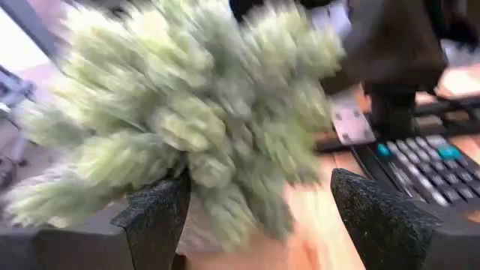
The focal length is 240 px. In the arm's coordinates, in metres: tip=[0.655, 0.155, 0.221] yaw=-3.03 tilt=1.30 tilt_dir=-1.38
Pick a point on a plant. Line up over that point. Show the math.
Plant: pixel (189, 92)
Where the gripper would land: (264, 179)
Offset right in the picture ~ -0.018 m
Offset up in the picture ~ 0.006 m
Picture right, in the arm's axes = (cos(yaw), sin(yaw)) = (cos(-3.03), sin(-3.03)) = (-0.994, -0.111)
Picture up, in the arm's axes = (-sin(yaw), cos(yaw)) = (0.111, -0.994)
Move = offset right * picture right + offset up * picture up = -0.018 * (-0.994, -0.111) + 0.006 * (0.111, -0.994) = (0.019, -0.004) m
Target = tip + move = (0.655, 0.155) + (0.019, -0.004) = (0.674, 0.151) m
Distance to move = sqrt(0.019**2 + (-0.004)**2) = 0.019 m
Lined up already (within 0.02 m)? 0.019 < 0.02, so yes
